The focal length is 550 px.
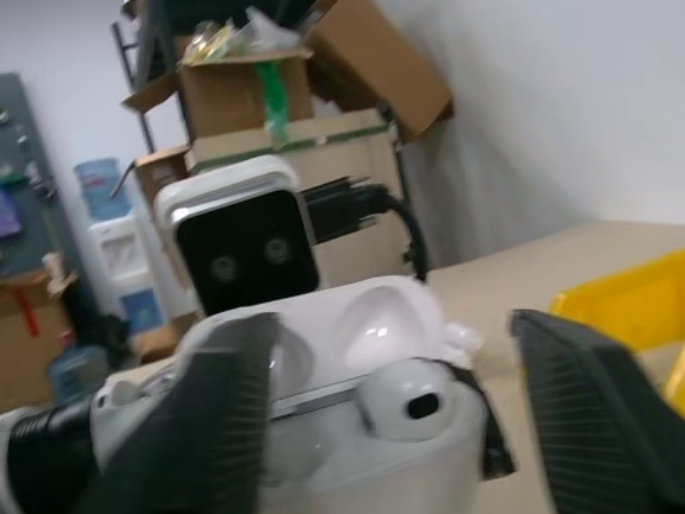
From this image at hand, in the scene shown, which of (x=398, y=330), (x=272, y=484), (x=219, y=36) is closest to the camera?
(x=272, y=484)

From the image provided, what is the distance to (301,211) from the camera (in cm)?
19.1

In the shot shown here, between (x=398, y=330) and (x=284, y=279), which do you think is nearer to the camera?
(x=398, y=330)

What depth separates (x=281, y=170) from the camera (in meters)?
0.194

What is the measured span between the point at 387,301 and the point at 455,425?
0.143 feet

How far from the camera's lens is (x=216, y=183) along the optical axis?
0.188 metres

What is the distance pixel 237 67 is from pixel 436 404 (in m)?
0.973

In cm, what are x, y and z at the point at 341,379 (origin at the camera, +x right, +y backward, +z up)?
(0.0, -11.3, -2.5)

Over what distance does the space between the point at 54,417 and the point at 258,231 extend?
159mm

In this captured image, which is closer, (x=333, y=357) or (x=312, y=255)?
(x=333, y=357)

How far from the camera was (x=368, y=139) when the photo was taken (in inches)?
41.48

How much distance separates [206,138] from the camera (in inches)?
38.05

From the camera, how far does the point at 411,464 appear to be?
3.65 inches

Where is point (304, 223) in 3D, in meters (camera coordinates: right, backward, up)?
(-0.013, -0.191, 0.011)

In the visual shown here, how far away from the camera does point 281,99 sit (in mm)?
995

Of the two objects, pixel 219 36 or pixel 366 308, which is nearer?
pixel 366 308

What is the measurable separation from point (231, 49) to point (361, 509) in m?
0.988

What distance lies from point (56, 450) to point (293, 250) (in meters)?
0.160

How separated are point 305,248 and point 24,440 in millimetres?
173

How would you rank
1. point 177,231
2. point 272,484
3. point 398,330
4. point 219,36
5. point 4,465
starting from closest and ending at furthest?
point 272,484
point 398,330
point 177,231
point 4,465
point 219,36

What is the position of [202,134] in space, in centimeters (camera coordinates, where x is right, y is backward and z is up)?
(-24.3, -98.2, 21.3)

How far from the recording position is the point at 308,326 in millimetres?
124

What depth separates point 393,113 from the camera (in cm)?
106.2
